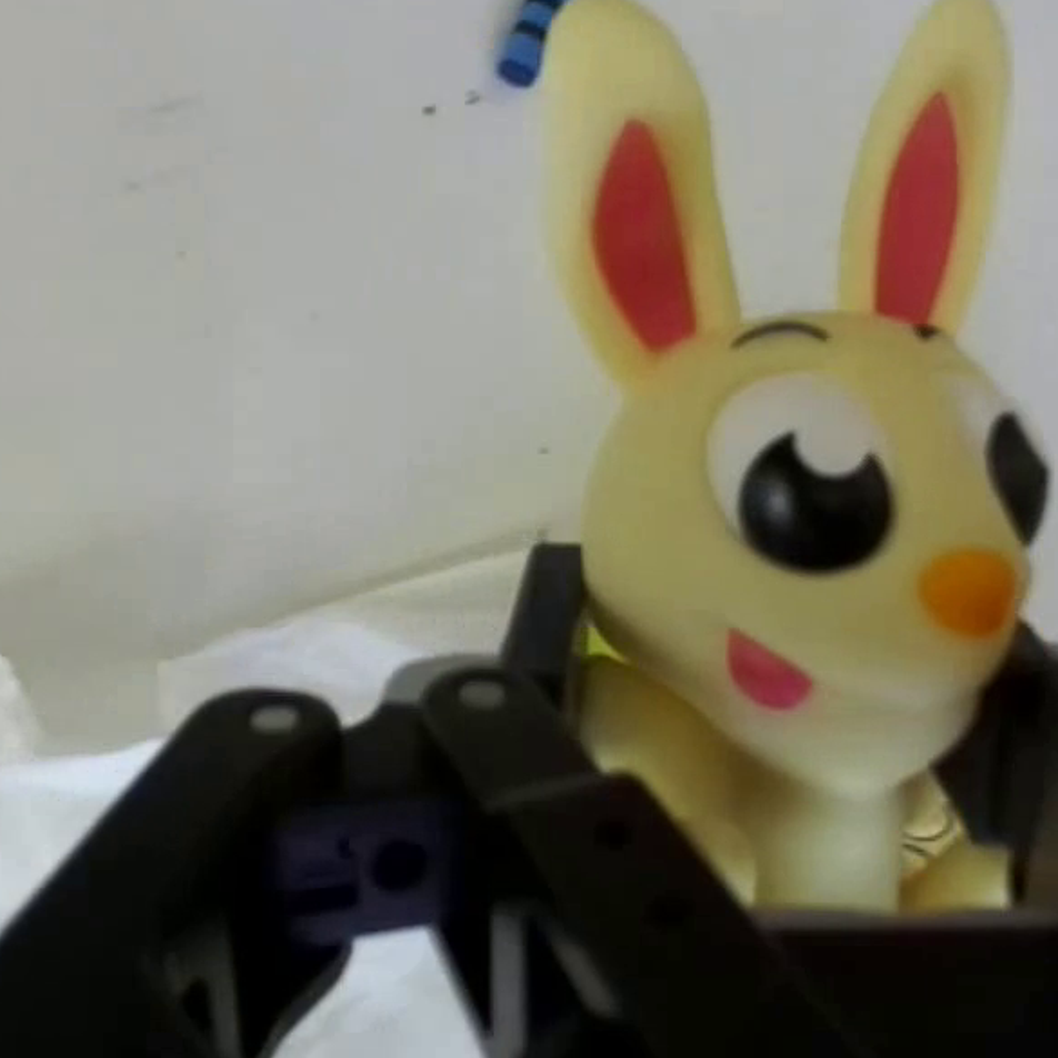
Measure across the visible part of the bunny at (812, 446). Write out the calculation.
Real size ≈ 4.5 cm
Endpoints: (595, 460), (1026, 433)
Size in pixels = √((1026 − 595)² + (460 − 433)²) = 432 px
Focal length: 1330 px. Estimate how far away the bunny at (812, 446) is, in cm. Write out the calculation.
Distance from the camera = focal length × real size ÷ size in pixels = 1330 × 4.5 ÷ 432 = 13.9 cm
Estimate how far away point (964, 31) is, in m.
0.15
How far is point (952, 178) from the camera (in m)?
0.15
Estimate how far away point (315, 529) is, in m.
0.23
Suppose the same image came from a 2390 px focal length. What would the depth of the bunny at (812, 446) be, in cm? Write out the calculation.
Distance from the camera = focal length × real size ÷ size in pixels = 2390 × 4.5 ÷ 432 = 24.9 cm
